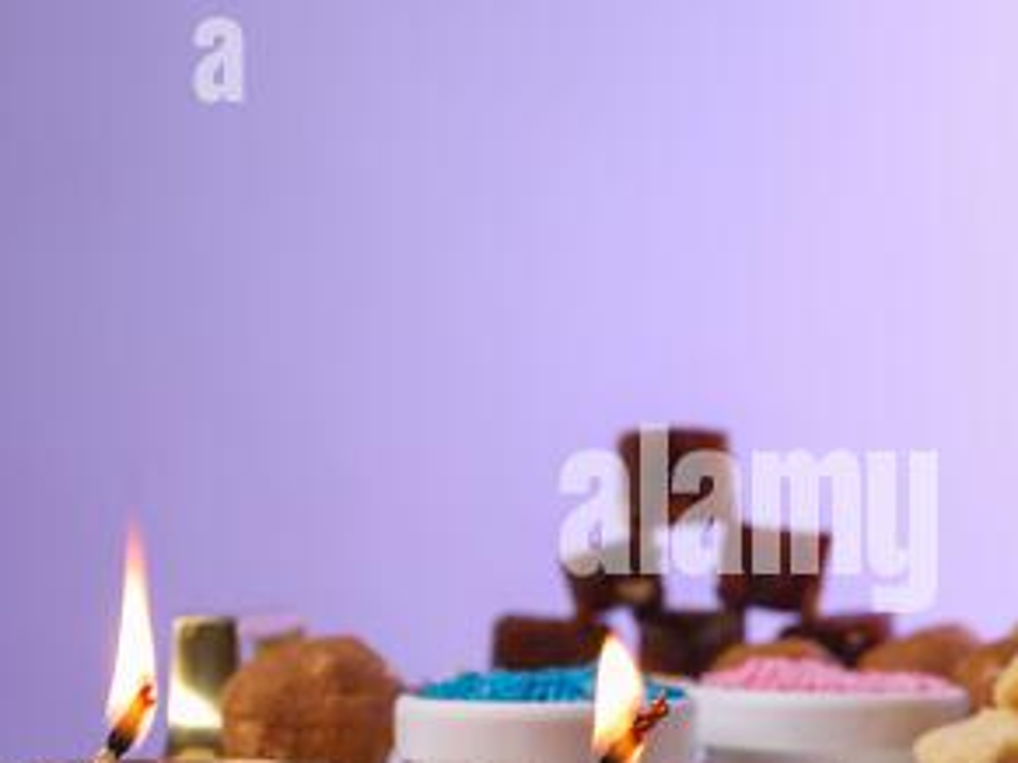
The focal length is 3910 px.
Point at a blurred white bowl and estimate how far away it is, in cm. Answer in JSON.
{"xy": [515, 740], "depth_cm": 91.1}
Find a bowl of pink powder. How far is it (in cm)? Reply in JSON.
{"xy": [827, 722], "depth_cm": 96.3}
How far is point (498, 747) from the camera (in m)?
0.910
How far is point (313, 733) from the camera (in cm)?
94.8
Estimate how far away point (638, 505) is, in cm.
114.7
